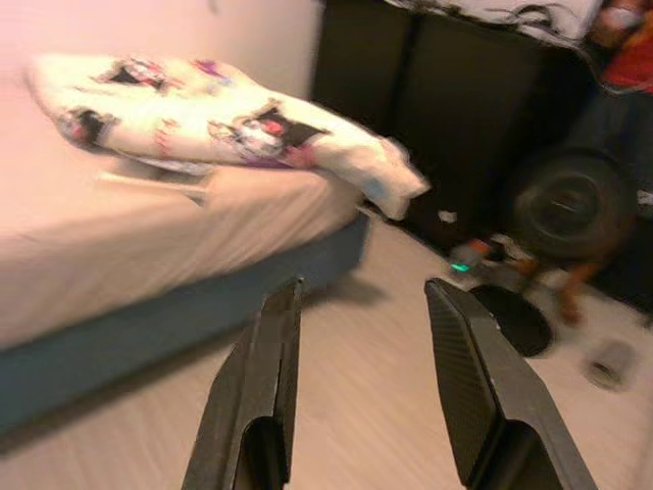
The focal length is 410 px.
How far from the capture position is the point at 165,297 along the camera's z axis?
844 millimetres

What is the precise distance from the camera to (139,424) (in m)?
0.880

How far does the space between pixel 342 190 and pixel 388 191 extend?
0.401ft

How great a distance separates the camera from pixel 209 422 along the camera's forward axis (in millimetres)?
68

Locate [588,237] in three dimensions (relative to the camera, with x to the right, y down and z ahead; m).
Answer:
(0.697, -0.006, 1.105)

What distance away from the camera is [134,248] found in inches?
28.78

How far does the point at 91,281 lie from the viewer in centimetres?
70.2

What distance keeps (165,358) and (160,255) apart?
374 mm

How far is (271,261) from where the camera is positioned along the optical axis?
3.337ft

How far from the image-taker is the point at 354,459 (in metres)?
0.888

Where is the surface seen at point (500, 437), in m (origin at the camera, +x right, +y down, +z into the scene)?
(0.029, 0.033, 0.068)

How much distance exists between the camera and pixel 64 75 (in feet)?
3.716

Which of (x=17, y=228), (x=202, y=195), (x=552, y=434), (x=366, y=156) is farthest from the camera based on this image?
(x=366, y=156)

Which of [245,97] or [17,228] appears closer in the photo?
[17,228]

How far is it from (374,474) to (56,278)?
72.0 centimetres

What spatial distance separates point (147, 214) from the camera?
0.737 m

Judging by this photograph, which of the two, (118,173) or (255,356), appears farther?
(118,173)

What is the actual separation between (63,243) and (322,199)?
54.8cm

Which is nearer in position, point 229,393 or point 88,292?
point 229,393

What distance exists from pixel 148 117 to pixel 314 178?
15.10 inches

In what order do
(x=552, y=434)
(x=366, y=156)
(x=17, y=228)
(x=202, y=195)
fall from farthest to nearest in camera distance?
(x=366, y=156)
(x=202, y=195)
(x=17, y=228)
(x=552, y=434)

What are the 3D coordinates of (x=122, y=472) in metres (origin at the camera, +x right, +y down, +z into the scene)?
(-0.401, 0.454, 0.803)

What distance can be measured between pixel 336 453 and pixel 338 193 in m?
0.597
